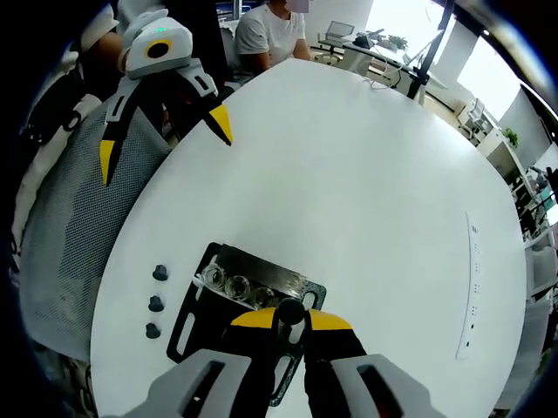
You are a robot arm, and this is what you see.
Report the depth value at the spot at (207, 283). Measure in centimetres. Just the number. 13.7
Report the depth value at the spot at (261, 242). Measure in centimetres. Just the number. 20.6
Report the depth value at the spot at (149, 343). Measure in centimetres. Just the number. 14.1
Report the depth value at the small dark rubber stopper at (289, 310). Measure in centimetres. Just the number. 11.3
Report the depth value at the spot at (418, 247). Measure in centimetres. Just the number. 21.6
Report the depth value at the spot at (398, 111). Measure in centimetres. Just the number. 37.2
